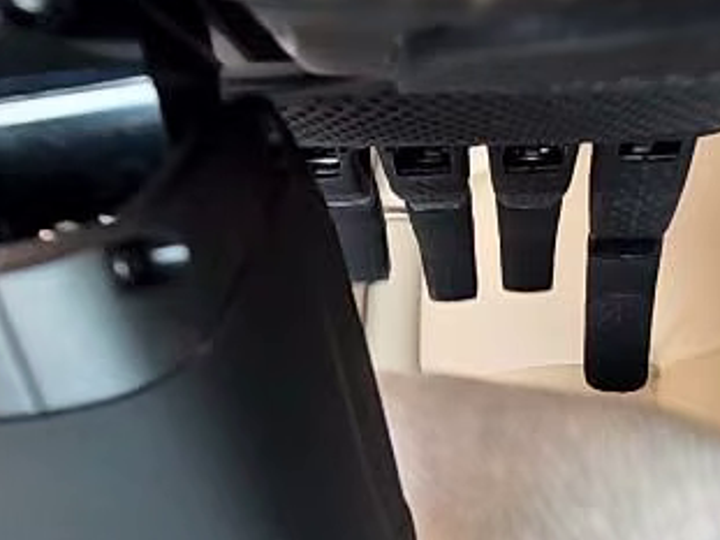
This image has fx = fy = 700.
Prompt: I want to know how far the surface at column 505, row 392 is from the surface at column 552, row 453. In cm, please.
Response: Roughly 2.2 centimeters.

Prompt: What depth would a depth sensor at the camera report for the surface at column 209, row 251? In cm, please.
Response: Roughly 5.3 centimeters.

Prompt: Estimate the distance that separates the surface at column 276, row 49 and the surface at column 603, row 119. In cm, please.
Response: Roughly 3.8 centimeters.

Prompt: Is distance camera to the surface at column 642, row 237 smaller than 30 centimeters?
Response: Yes.

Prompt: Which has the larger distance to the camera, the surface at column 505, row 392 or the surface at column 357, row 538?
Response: The surface at column 505, row 392.

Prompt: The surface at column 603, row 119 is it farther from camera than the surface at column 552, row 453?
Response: No.

